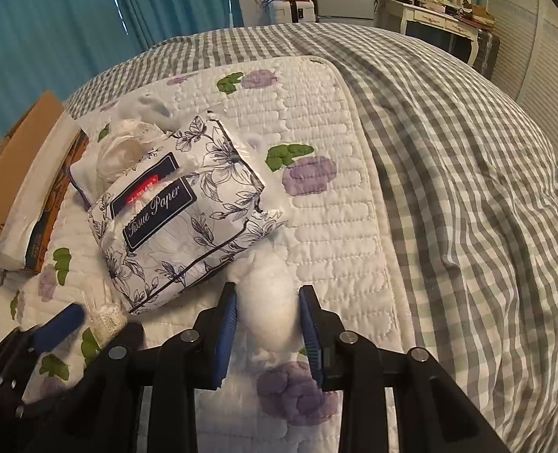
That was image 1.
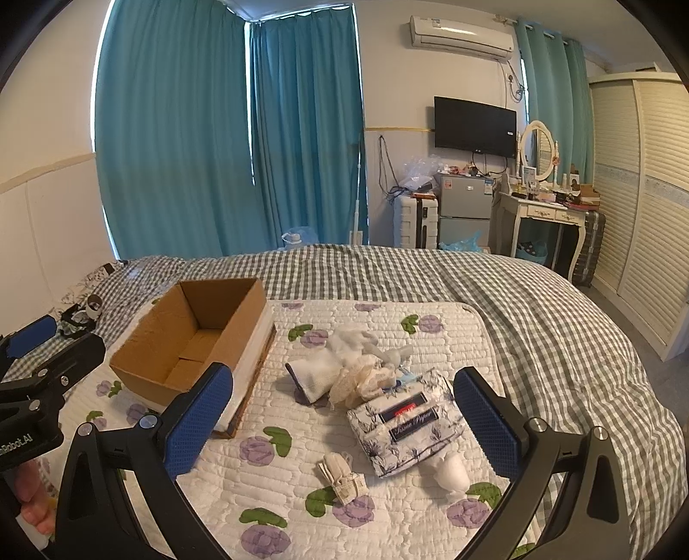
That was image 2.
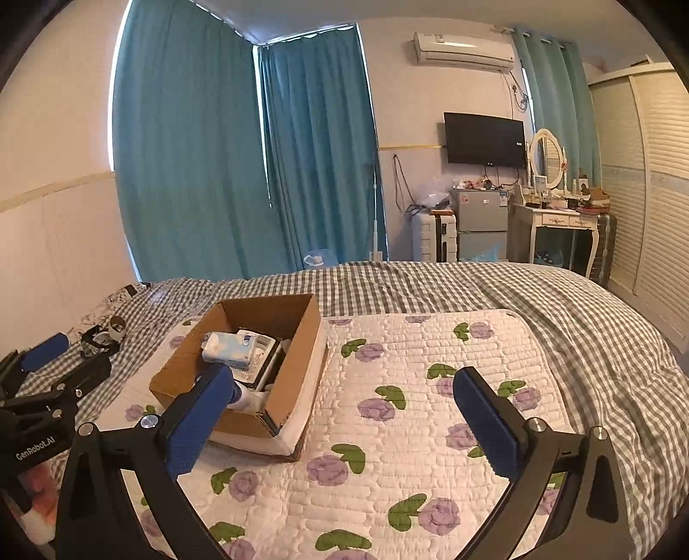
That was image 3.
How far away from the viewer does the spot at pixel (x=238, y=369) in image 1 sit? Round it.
13 cm

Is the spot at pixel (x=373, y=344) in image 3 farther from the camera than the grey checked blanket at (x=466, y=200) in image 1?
Yes

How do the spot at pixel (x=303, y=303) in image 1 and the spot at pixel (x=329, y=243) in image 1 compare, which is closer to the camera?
The spot at pixel (x=303, y=303) in image 1

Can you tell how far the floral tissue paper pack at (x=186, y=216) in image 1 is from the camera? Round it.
12 cm

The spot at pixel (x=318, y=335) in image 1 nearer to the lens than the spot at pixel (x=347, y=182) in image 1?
Yes

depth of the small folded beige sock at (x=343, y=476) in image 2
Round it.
22 cm

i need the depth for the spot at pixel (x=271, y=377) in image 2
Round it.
37 cm

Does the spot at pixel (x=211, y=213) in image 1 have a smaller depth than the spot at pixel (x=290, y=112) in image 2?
Yes

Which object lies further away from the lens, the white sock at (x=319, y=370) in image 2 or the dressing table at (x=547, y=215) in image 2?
The dressing table

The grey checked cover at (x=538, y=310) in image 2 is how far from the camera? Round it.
41 cm

